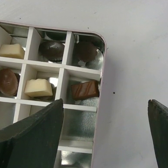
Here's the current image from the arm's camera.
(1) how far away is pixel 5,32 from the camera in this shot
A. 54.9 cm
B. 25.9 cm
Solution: B
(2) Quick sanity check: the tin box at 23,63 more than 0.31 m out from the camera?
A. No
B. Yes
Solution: A
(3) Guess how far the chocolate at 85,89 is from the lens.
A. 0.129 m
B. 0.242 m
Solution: B
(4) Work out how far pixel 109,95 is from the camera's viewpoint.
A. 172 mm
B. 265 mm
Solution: B
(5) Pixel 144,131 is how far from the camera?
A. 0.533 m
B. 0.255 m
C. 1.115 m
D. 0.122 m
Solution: B
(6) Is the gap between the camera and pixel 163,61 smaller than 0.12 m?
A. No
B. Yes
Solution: A
